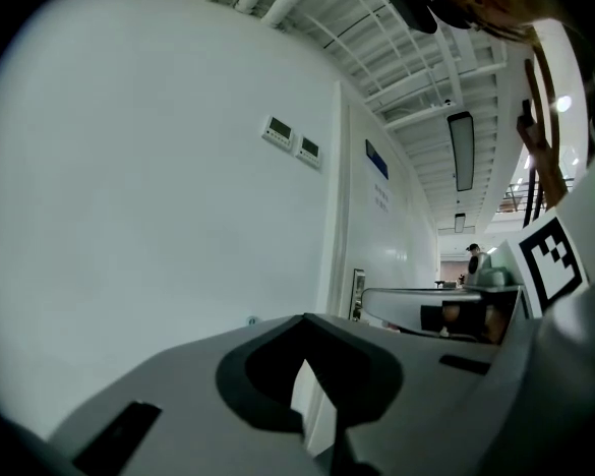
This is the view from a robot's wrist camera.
what depth is point x=163, y=241 at
Answer in a sentence. Point x=163, y=241 sits 8.9 inches from the camera.
Does point x=350, y=180 lie farther from the camera than point x=389, y=110? (yes/no) no
Seen from the camera, which is farther off, point x=429, y=279 or point x=274, y=236? Answer in a sentence. Looking at point x=429, y=279 and point x=274, y=236, the one further back is point x=429, y=279.
Tell me the distance from the camera to point x=223, y=251. Answer in a sentence. The z-distance from the camera to point x=223, y=251 is 11.5 inches.
Tell me the distance from the viewpoint to point x=342, y=130. Answer in a sentence. From where the picture was taken, point x=342, y=130 is about 21.2 inches away.
If you stretched a string from point x=274, y=236 straight to point x=429, y=279, how long would it be? Answer in a sentence. From point x=274, y=236 to point x=429, y=279 it is 109.6 inches.
